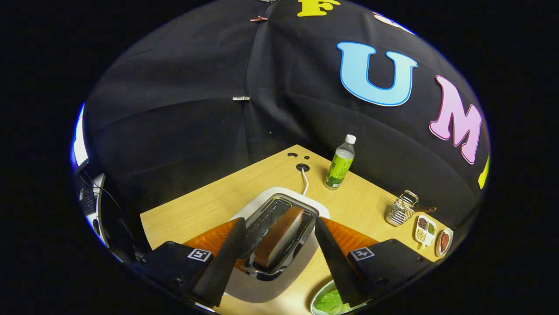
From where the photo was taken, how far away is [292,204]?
0.213m

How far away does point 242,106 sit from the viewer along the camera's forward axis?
28.96 inches

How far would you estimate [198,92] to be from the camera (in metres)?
0.504

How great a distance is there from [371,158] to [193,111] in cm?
84.3

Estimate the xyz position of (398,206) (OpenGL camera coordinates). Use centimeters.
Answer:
(37.6, -16.1, -33.6)

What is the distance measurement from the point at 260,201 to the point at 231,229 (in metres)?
0.095

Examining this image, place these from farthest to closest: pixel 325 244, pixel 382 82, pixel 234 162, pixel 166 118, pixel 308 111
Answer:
pixel 234 162 → pixel 308 111 → pixel 166 118 → pixel 382 82 → pixel 325 244

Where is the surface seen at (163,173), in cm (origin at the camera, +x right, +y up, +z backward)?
(-60.4, -5.8, -53.4)

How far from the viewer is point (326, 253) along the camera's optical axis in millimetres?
95

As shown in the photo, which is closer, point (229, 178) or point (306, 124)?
point (229, 178)

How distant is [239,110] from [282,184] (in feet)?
1.820

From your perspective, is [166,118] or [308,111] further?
[308,111]

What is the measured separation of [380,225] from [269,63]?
99.9cm

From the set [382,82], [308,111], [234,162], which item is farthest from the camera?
[234,162]

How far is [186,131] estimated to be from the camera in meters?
0.552

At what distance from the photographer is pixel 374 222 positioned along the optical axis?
13.81 inches

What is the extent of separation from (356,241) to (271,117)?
0.816 meters

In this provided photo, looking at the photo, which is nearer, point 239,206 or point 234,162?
point 239,206

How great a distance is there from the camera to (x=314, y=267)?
23.5cm

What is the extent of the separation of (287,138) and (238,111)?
0.335m

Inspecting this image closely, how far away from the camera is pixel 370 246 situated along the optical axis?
64 mm

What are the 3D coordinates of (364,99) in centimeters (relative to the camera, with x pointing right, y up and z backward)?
(32.1, 29.1, -44.7)

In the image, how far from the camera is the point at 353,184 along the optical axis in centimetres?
50.6
